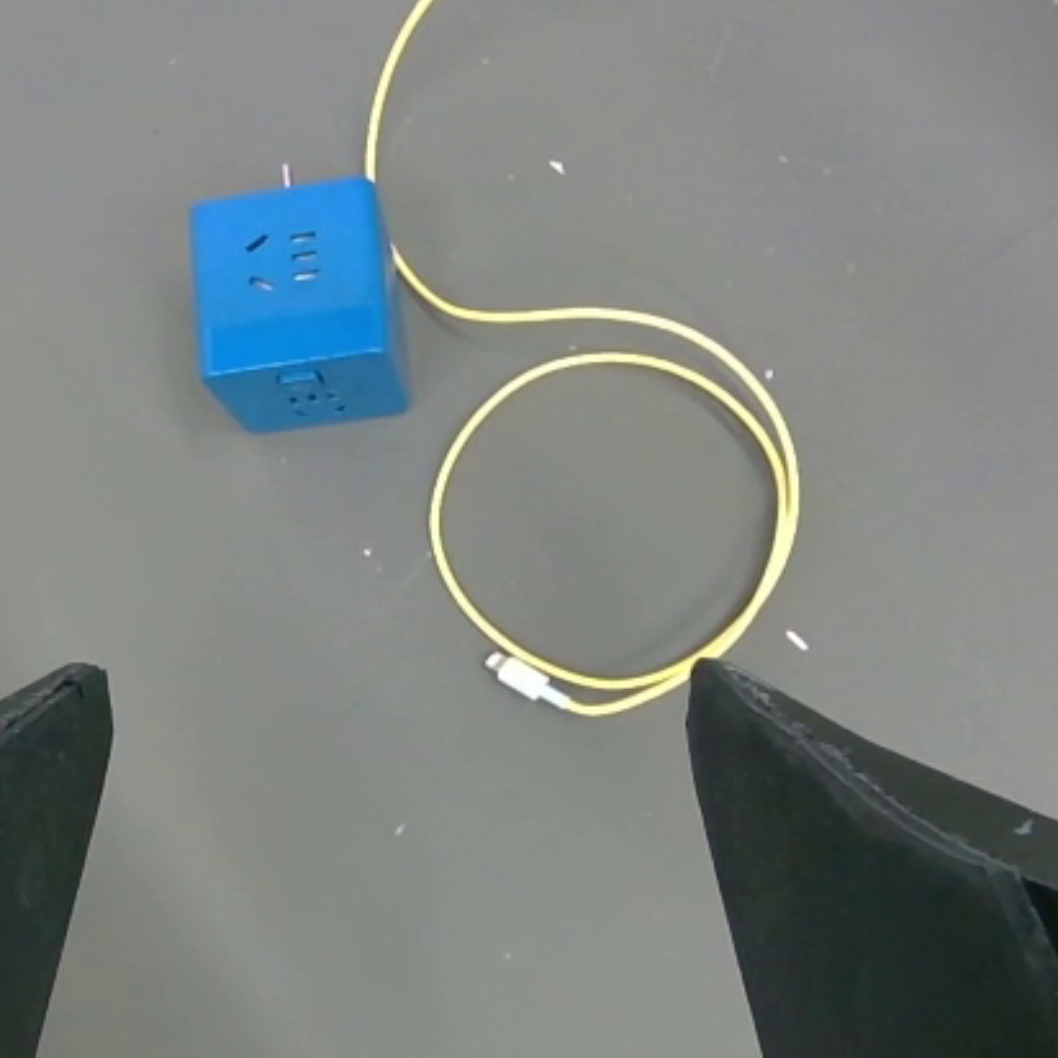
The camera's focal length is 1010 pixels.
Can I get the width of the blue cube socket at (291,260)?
About 6.1cm

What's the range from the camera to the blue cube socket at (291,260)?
About 30.4cm

